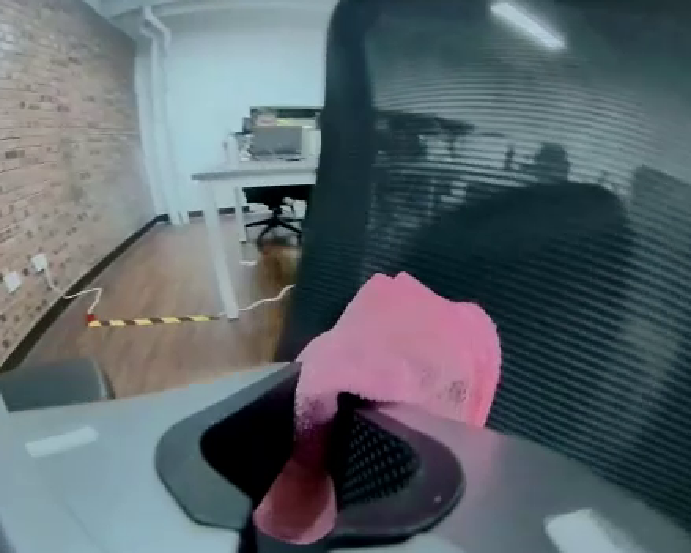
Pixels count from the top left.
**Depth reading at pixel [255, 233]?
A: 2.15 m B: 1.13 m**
A: 2.15 m

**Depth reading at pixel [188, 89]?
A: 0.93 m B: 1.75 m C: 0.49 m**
B: 1.75 m

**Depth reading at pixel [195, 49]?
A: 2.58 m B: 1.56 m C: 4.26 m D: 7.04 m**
B: 1.56 m

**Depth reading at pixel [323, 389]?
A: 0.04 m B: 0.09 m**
B: 0.09 m

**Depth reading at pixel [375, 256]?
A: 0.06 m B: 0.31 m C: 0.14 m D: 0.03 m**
C: 0.14 m

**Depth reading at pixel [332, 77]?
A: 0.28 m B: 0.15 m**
B: 0.15 m

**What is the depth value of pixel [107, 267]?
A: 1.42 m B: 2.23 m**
A: 1.42 m

